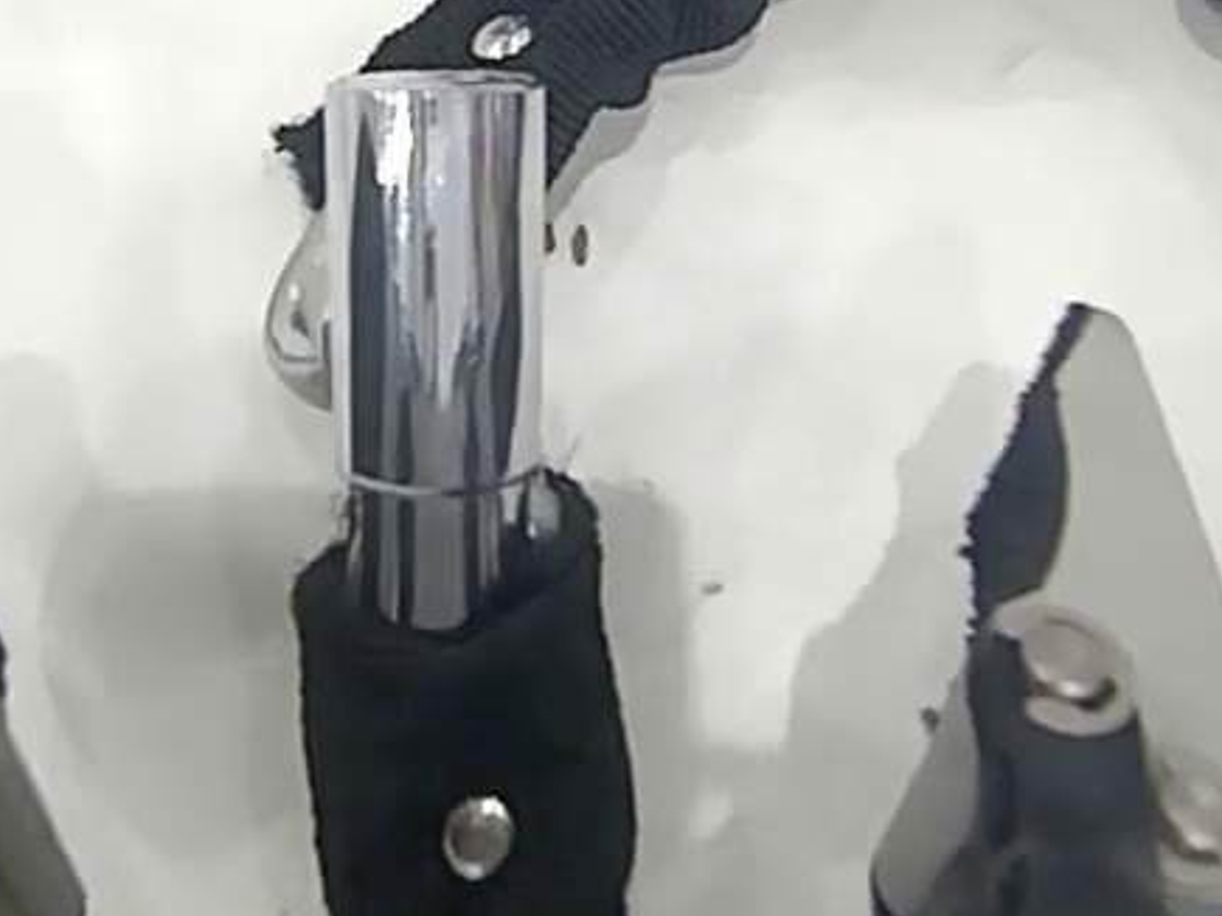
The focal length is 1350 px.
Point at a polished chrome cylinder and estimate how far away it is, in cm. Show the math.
Pixel: (434, 161)
Edge pixels: (436, 74), (436, 627)
Size in pixels = 627 − 74 = 553 px
True size ≈ 4.6 cm
Distance = focal length × true size ÷ size in pixels = 1350 × 4.6 ÷ 553 = 11.2 cm
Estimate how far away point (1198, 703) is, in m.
0.089
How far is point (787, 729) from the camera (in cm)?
13.5
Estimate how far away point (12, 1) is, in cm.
16.4
